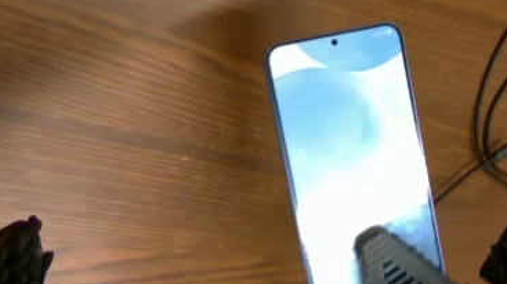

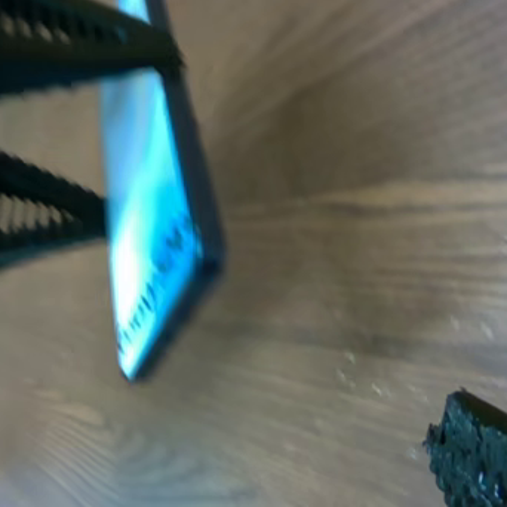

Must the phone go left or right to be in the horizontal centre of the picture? Right.
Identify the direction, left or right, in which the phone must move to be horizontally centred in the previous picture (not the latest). Left.
